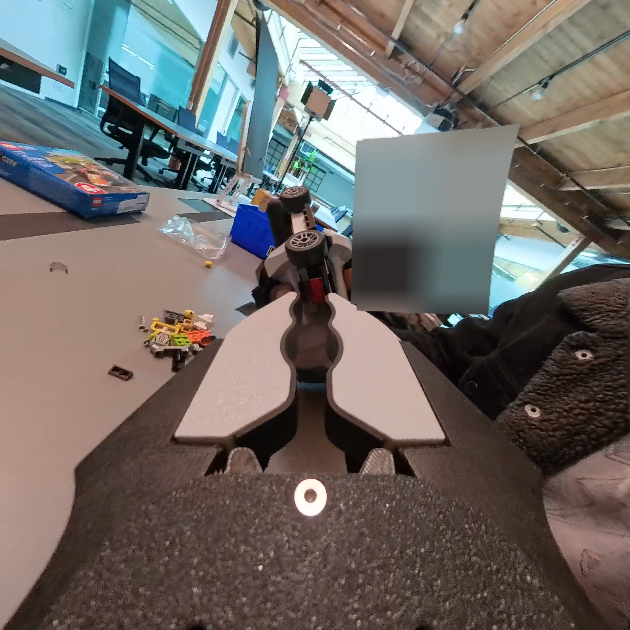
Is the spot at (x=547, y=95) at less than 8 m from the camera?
Yes
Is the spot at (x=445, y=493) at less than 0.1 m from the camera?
Yes
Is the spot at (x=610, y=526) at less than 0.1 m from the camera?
No
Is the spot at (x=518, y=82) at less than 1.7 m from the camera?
No
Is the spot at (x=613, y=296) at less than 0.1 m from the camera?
No
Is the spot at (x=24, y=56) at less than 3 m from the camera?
Yes
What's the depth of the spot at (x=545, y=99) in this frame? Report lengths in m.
3.48
